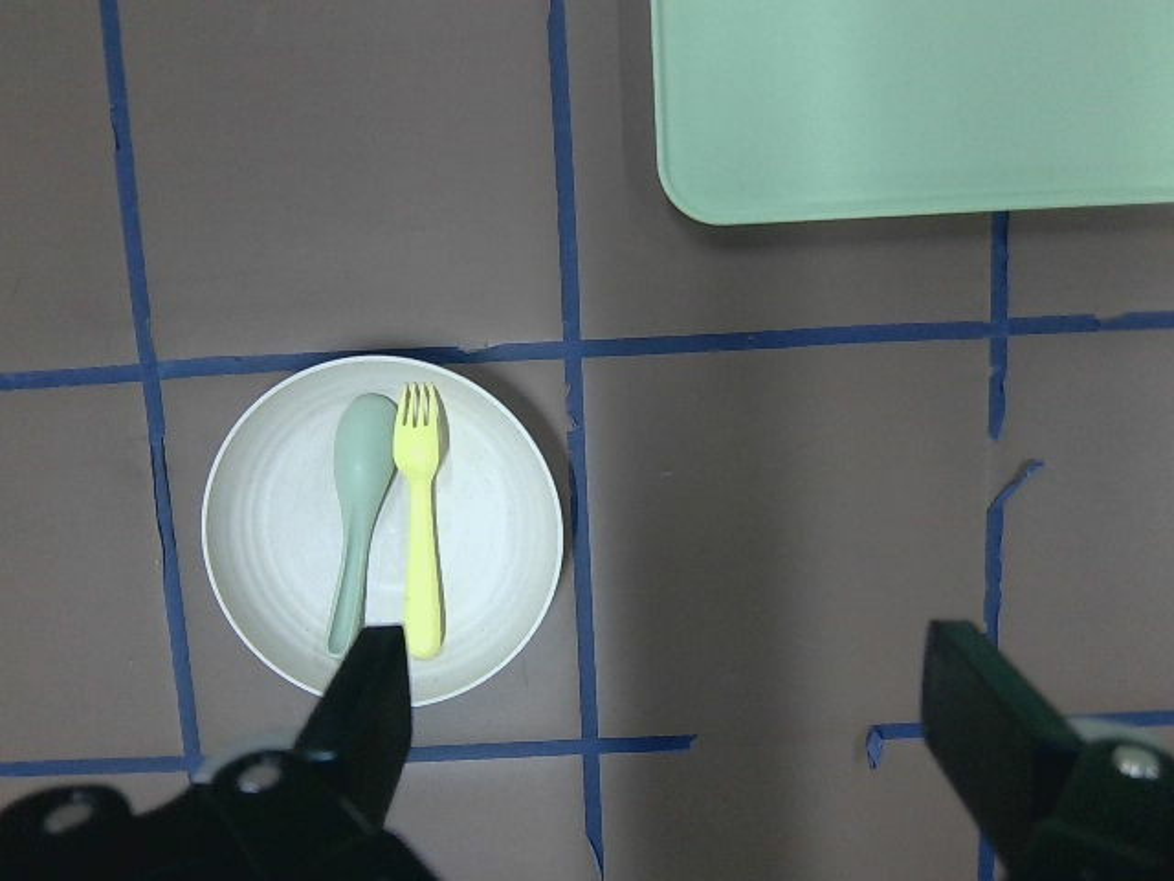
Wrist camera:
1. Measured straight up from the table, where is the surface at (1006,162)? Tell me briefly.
The surface at (1006,162) is 0.0 centimetres above the table.
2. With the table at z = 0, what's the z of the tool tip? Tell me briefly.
The fingertips are 32.9 centimetres off the table.
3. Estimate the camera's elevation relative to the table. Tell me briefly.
The lens's height over the table is 48.1 centimetres.
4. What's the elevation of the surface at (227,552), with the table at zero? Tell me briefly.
The surface at (227,552) is 1.9 centimetres above the table.
